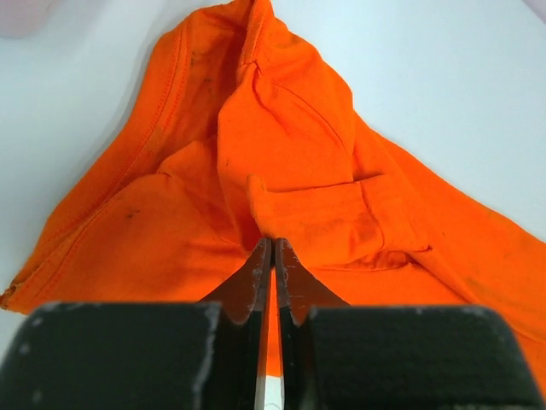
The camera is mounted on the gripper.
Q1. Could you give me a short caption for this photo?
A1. Gripper over crumpled orange fabric

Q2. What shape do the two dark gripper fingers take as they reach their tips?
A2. Tapered, narrowing to a point

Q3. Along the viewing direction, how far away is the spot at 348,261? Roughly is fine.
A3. 247 mm

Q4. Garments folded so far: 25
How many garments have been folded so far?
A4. 25 garments

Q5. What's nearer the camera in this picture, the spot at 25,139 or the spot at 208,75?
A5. The spot at 25,139

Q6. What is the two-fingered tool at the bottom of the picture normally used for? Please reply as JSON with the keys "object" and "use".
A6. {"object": "gripper", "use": "grasping and holding objects"}

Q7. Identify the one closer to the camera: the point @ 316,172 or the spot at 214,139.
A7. The spot at 214,139

